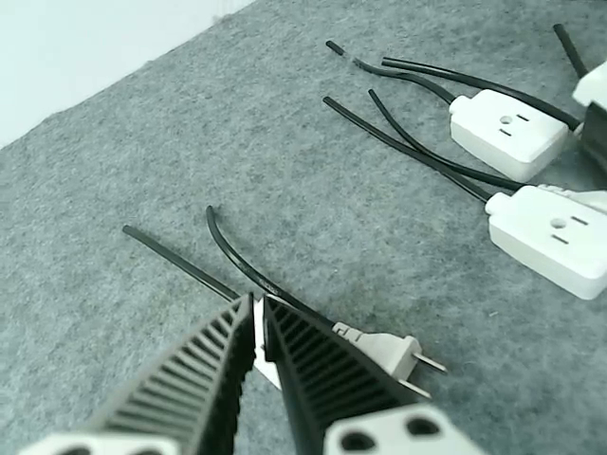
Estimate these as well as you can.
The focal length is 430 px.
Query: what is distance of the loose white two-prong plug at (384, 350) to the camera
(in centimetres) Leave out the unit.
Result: 17.6
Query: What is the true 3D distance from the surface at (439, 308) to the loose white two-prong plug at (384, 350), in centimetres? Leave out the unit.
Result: 3.4
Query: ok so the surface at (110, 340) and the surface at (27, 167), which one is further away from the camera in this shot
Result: surface at (27, 167)
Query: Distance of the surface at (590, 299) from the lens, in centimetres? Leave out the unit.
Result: 17.4
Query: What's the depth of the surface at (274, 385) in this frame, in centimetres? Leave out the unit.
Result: 19.6
